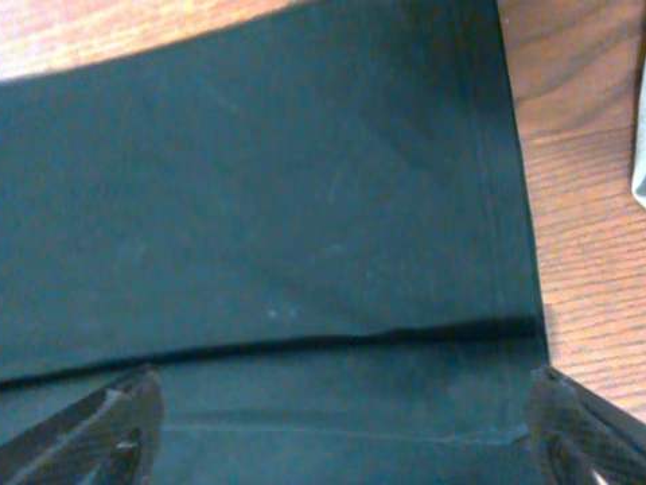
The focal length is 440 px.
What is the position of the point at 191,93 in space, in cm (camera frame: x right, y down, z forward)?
(-7.4, -8.4, 25.0)

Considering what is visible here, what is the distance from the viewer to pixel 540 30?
0.200 m

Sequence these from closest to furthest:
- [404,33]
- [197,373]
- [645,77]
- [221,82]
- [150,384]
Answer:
[150,384] < [645,77] < [404,33] < [221,82] < [197,373]

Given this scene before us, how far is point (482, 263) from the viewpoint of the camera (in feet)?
0.709

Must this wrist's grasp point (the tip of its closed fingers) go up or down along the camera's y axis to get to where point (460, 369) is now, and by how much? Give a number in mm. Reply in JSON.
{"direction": "down", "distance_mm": 32}

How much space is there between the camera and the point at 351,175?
9.04 inches

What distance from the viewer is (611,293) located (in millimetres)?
201

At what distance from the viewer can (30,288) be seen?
0.959 ft

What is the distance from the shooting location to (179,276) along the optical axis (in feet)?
0.860

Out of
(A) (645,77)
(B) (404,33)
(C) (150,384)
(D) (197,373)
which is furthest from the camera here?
(D) (197,373)

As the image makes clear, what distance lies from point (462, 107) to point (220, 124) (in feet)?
0.429

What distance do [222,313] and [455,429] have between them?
14.3cm

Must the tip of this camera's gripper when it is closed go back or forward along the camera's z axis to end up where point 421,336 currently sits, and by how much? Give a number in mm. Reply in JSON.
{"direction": "forward", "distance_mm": 132}

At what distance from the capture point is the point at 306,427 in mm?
249

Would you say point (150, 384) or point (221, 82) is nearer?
point (150, 384)

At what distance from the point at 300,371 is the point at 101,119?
19.0 centimetres

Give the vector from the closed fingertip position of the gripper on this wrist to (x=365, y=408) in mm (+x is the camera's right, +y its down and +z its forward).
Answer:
(19, 57, 144)

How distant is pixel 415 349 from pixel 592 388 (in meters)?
0.088

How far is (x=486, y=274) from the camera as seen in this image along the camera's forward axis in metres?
0.216

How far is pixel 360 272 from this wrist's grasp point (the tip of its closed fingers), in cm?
14.0

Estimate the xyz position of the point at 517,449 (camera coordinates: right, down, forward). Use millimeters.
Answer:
(100, 106, 219)

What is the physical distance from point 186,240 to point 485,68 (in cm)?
18.6

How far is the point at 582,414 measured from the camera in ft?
0.239

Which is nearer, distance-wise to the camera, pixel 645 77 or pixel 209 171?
pixel 645 77

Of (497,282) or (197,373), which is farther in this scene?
(197,373)

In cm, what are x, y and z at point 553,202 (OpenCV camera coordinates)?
(11.2, -1.9, 20.5)

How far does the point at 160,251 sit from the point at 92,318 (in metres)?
0.068
